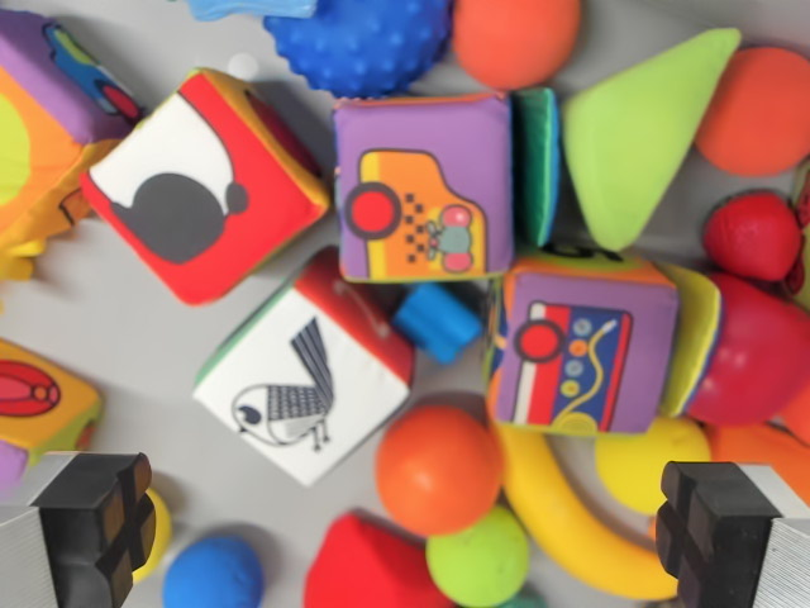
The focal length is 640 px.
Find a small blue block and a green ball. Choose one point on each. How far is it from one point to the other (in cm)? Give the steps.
Small blue block: at (437, 321), depth ≈ 34.7 cm
Green ball: at (479, 557), depth ≈ 36.7 cm
Offset in the image plane ≈ 13.7 cm
Depth offset = 36.7 - 34.7 = 2.0 cm
Distance = √(offset in the image plane² + depth offset²) = √(13.7² + 2.0²) = 13.8 cm
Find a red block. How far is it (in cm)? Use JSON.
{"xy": [367, 566], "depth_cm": 39.4}
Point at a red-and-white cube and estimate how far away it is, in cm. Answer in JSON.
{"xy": [203, 184], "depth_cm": 27.9}
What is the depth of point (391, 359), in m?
0.315
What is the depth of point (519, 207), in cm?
30.5
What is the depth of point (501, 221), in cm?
28.1
